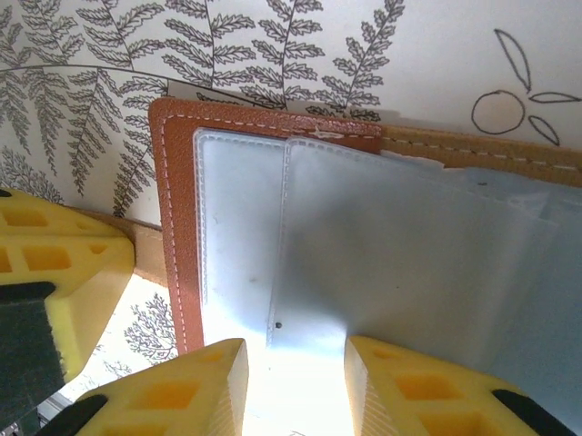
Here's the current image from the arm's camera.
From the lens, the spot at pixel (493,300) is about 0.08 metres away.
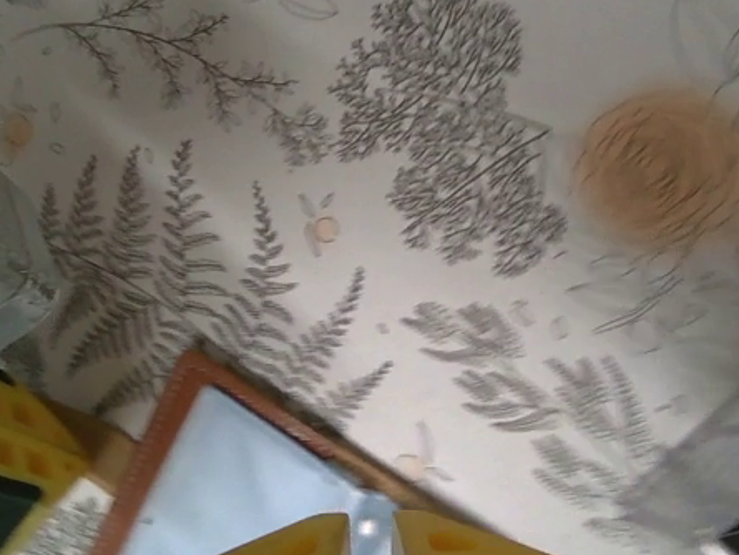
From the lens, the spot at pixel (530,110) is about 0.17 metres away.
